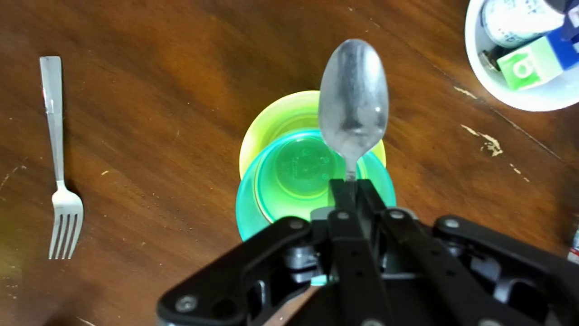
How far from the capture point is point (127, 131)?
12.26 inches

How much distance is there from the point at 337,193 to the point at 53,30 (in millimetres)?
306

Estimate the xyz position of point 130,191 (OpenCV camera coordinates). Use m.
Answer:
(-0.156, 0.025, 0.320)

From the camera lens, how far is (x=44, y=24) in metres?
0.296

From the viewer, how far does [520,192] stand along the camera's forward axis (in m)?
0.325

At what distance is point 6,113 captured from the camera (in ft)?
1.009

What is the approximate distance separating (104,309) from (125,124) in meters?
0.191

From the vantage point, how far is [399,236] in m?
0.111

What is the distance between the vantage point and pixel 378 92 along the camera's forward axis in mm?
161

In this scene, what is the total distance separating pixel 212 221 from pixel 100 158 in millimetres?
121

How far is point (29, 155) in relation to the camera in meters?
0.313

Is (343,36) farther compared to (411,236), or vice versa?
(343,36)

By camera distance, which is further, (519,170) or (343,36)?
(519,170)

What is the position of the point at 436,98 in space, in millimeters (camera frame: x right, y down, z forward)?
(135, -62, 310)

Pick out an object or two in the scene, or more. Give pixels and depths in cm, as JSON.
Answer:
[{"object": "fork", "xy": [56, 145], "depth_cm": 31.0}, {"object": "spoon", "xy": [354, 97], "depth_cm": 15.9}, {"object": "white bowl", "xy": [527, 102], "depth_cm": 28.0}]

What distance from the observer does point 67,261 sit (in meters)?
0.330

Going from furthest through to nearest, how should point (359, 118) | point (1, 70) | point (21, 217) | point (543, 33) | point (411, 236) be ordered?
point (21, 217) > point (1, 70) > point (543, 33) > point (359, 118) > point (411, 236)

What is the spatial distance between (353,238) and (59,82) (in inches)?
12.60
